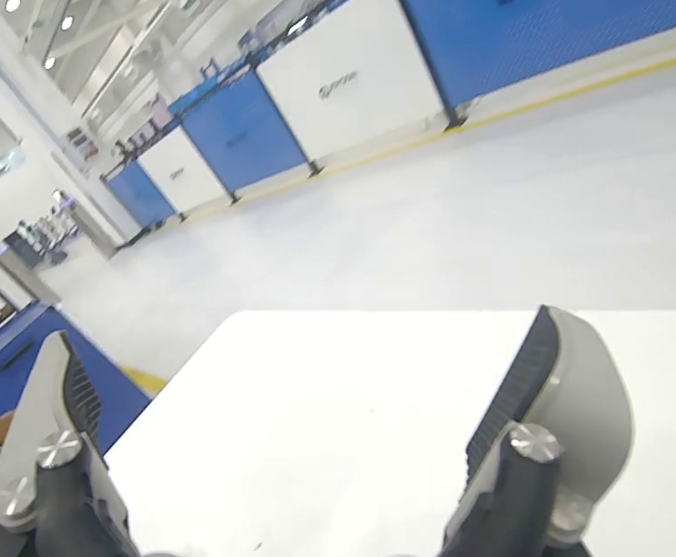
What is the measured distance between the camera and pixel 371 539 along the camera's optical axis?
1.346 feet

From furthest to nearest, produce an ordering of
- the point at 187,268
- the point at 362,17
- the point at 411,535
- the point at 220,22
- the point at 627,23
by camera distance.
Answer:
the point at 220,22
the point at 187,268
the point at 362,17
the point at 627,23
the point at 411,535

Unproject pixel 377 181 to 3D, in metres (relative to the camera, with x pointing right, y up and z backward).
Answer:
(0.309, 0.686, -3.177)

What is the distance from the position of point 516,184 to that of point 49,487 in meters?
2.372

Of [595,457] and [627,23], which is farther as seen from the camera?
[627,23]

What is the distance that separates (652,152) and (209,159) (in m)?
3.961

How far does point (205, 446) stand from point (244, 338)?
26.7cm

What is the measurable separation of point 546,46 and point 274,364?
2827mm

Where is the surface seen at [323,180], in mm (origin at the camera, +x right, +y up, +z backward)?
(-92, 868, -3868)

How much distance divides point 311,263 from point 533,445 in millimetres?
2572

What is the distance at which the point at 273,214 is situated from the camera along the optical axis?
12.641ft

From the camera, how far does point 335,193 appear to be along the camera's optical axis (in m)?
3.445

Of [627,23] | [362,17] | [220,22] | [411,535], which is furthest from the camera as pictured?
[220,22]

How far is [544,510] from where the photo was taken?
0.214ft

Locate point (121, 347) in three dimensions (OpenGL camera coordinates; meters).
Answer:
(-1.614, -0.517, -3.053)

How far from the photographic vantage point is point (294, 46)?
352.1 cm

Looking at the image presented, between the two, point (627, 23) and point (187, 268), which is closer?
point (627, 23)

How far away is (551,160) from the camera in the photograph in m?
2.229

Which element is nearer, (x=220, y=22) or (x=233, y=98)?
(x=233, y=98)

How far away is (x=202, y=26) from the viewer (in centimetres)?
476.5

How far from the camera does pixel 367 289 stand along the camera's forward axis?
209.4 cm

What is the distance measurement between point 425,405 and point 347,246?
81.81 inches

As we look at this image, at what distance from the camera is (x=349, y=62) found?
3.395 metres
